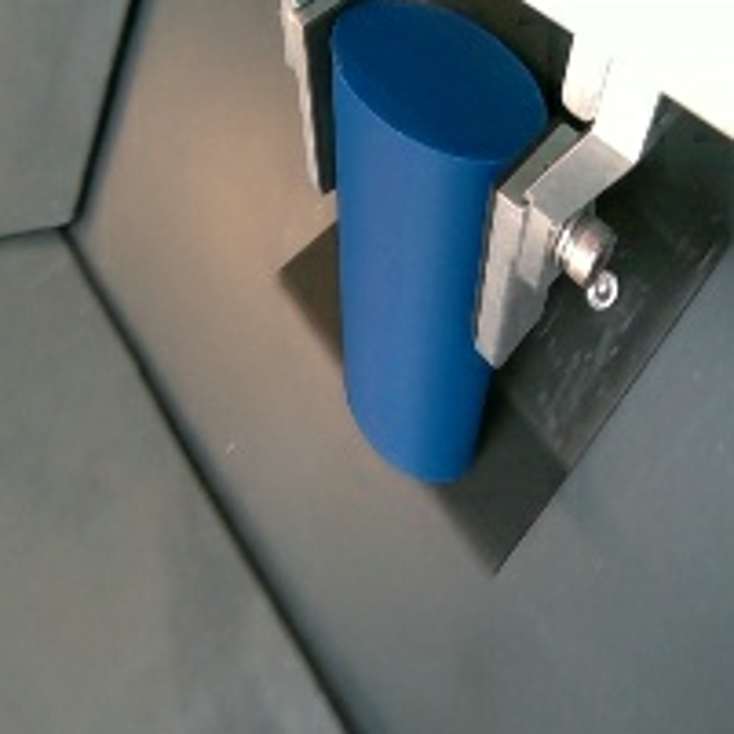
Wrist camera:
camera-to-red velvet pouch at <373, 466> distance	can't see any red velvet pouch
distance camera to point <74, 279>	365 millimetres
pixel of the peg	<421, 319>
